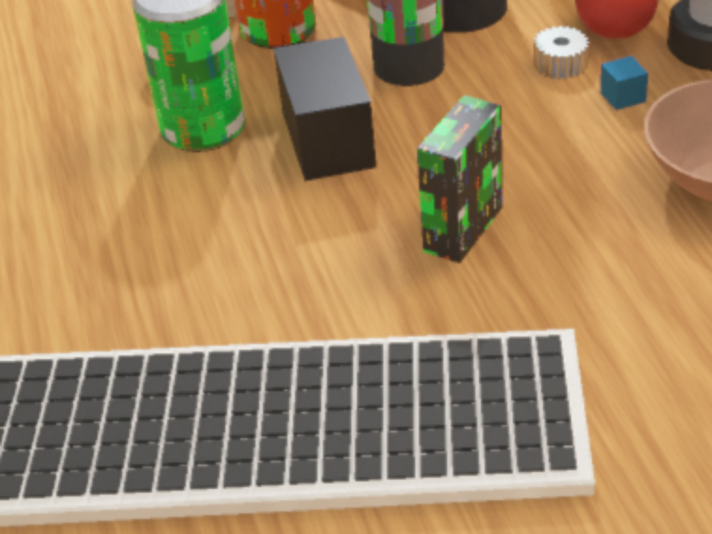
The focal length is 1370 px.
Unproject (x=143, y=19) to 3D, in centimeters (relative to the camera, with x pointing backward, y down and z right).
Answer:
(-100.8, -17.7, -15.0)

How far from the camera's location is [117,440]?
0.84 metres

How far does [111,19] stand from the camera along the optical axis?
4.056ft

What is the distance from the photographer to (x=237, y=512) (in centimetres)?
80.4

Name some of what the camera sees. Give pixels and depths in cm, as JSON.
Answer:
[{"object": "gear", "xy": [560, 53], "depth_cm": 110.8}, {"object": "box", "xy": [461, 177], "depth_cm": 91.3}, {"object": "block", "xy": [325, 108], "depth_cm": 100.5}]

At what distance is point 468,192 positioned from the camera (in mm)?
932

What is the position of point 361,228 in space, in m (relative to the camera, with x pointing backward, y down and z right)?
(-0.994, -0.028, 0.004)

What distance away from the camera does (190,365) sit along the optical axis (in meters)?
0.88

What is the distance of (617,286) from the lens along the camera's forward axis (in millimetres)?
926

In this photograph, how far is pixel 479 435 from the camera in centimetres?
81.7

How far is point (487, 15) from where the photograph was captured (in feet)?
3.87
